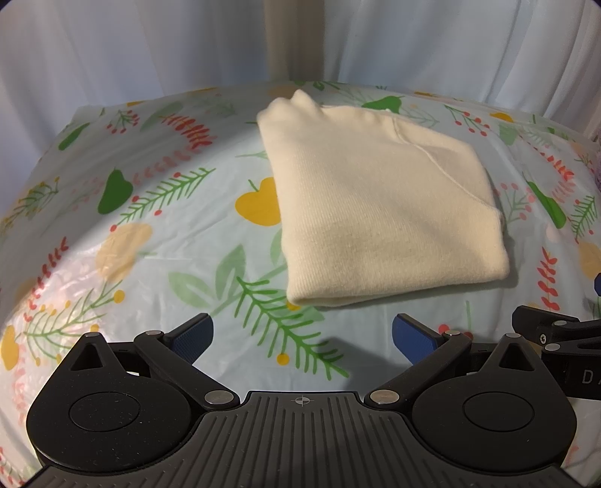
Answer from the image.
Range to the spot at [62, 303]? approx. 22.5 centimeters
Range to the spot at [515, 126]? approx. 37.7 centimeters
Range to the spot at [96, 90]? approx. 41.6 centimeters
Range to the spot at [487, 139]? approx. 35.0 centimeters
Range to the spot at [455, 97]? approx. 47.0 centimeters
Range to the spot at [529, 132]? approx. 36.8 centimeters
